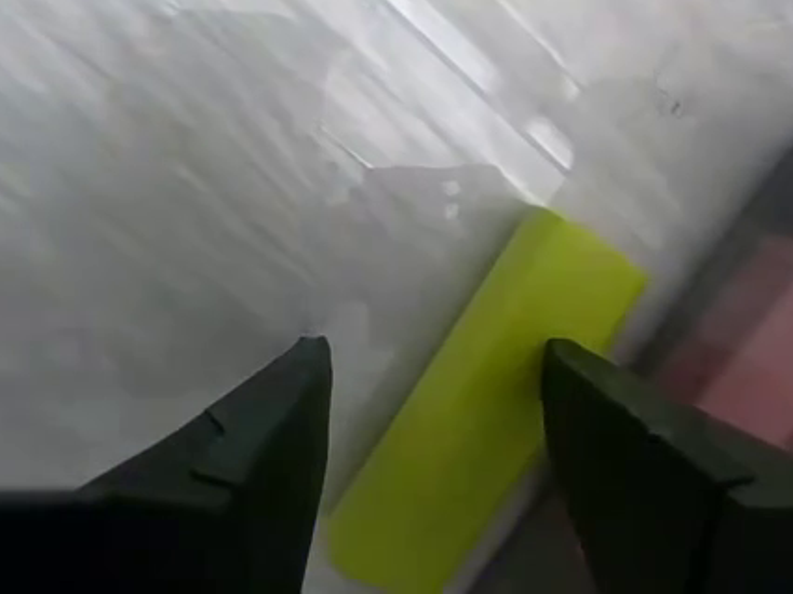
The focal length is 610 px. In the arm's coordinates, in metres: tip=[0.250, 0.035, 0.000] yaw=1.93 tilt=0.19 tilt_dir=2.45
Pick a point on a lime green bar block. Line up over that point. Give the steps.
Lime green bar block: at (458, 445)
Going straight down, the gripper lands at: (446, 363)
Gap right in the image ≈ 0.002 m
Gap up in the image ≈ -0.015 m
Image right, in the arm's axes = (cos(yaw), sin(yaw)) = (cos(1.93), sin(1.93)) = (-0.352, 0.936)
Image up, in the arm's axes = (-sin(yaw), cos(yaw)) = (-0.936, -0.352)
Move = gap right * image right + gap up * image up = 0.002 * (-0.352, 0.936) + (-0.015) * (-0.936, -0.352) = (0.013, 0.007) m
Target = tip + move = (0.250, 0.035) + (0.013, 0.007) = (0.263, 0.042) m
Length of the move = sqrt(0.013^2 + 0.007^2) = 0.015 m
Already lined up (within 0.02 m)? 0.015 < 0.02, so yes
